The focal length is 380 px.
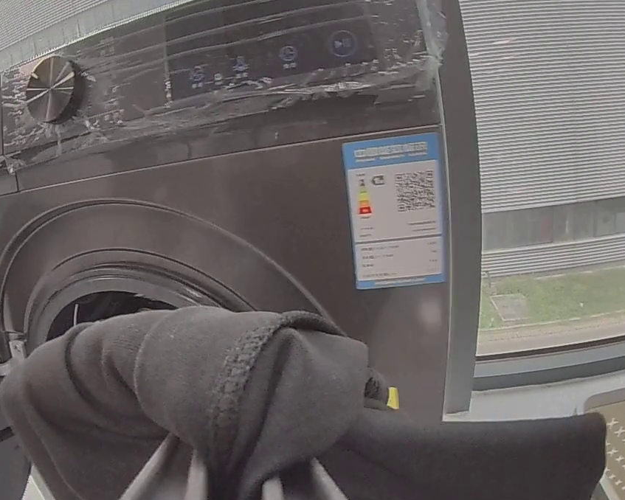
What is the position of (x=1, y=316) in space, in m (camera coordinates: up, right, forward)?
(-0.093, -0.373, 0.368)

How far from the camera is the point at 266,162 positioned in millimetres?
271

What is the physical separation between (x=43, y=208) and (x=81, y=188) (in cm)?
5.8

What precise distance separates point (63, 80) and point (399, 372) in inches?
14.66

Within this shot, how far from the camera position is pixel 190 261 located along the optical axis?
314mm

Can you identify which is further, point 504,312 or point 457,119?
point 504,312

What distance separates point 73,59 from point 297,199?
226mm

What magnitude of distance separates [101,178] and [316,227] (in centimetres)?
18.4

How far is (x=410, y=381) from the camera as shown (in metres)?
0.32

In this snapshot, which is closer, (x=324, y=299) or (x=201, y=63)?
(x=201, y=63)

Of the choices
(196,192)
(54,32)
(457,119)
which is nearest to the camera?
(196,192)

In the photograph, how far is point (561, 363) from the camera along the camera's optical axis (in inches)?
38.64

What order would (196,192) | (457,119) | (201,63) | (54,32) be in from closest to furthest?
(201,63) < (196,192) < (457,119) < (54,32)

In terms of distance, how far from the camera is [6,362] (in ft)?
1.22

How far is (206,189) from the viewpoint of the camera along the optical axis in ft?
0.93

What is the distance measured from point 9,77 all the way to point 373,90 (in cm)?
33.4

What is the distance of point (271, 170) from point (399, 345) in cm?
17.2

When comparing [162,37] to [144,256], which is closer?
[162,37]

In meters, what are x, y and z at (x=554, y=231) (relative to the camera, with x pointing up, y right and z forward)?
(0.035, 0.605, 0.904)

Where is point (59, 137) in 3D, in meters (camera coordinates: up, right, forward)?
(0.095, -0.214, 0.270)

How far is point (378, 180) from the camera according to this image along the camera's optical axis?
0.27m

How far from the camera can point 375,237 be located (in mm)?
284

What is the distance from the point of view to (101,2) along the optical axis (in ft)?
2.73
